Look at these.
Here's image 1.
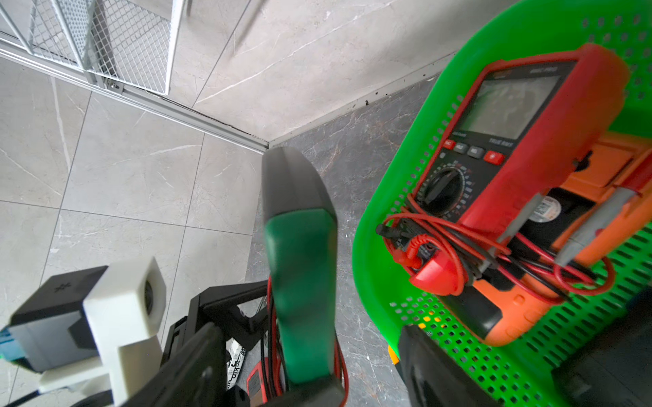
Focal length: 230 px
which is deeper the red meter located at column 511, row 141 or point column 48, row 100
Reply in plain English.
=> Point column 48, row 100 is further.
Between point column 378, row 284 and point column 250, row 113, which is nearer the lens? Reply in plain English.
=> The closer one is point column 378, row 284.
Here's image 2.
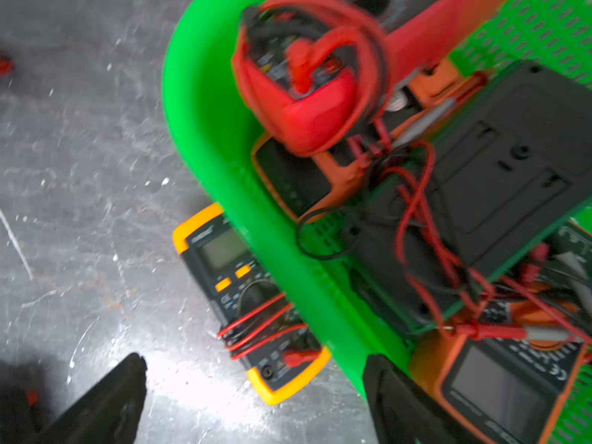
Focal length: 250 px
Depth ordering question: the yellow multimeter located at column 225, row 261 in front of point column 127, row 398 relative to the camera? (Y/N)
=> N.
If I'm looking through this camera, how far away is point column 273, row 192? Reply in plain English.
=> Point column 273, row 192 sits about 19.0 centimetres away.
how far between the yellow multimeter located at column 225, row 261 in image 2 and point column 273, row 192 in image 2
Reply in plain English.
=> Looks like 6.0 centimetres.
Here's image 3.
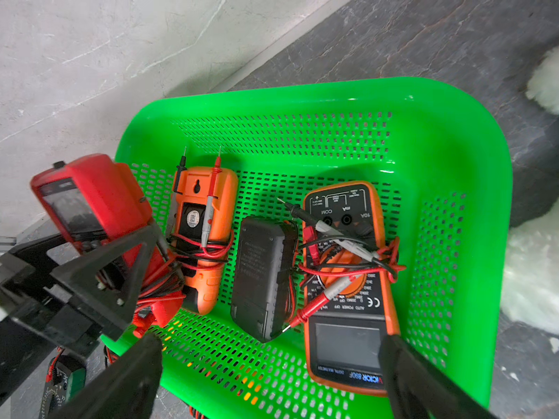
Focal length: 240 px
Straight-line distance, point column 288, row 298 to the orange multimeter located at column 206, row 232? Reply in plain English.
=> I'd say 11.7 centimetres.
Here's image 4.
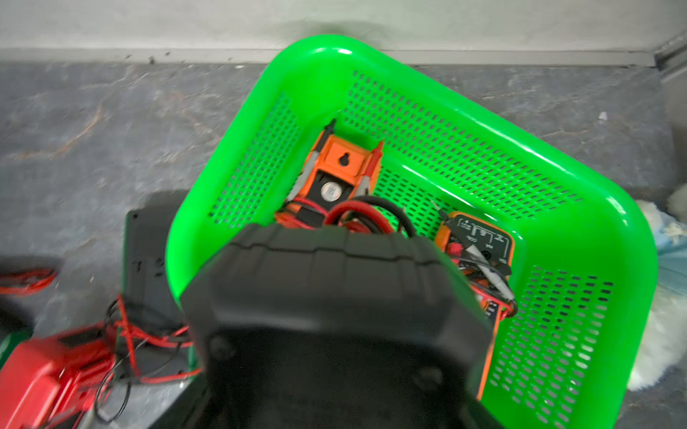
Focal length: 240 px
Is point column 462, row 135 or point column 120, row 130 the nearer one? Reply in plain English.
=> Point column 462, row 135 is closer to the camera.
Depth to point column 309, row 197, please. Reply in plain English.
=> It's 25.2 centimetres away.
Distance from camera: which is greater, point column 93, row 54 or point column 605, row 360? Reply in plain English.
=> The more distant is point column 93, row 54.
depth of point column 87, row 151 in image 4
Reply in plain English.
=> Point column 87, row 151 in image 4 sits about 29.2 centimetres away.
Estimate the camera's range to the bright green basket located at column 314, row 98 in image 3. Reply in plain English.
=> 19.1 centimetres, roughly.
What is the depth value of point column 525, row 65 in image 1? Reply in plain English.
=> It's 15.5 centimetres away.
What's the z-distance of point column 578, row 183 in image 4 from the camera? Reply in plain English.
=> 21.4 centimetres or so.
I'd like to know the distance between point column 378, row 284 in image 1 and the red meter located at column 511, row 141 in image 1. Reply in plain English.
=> About 15.0 centimetres apart.
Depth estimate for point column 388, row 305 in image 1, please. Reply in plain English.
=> Around 21.3 centimetres.
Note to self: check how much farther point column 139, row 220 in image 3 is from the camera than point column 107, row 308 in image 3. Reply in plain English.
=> Depth difference is 3.6 centimetres.
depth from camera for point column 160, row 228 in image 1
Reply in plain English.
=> It's 61.2 centimetres away.
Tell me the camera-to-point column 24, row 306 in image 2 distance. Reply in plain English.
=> Roughly 18.5 centimetres from the viewpoint.
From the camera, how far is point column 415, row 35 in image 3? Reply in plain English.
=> Estimated at 26.0 centimetres.
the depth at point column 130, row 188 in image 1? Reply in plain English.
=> Estimated at 57.3 centimetres.
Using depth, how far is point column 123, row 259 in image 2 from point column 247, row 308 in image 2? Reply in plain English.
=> They're about 12.2 centimetres apart.
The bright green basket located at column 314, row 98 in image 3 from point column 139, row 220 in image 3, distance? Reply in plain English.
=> Best guess: 17.9 centimetres.
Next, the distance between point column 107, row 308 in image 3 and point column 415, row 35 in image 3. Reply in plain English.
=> The distance is about 38.0 centimetres.
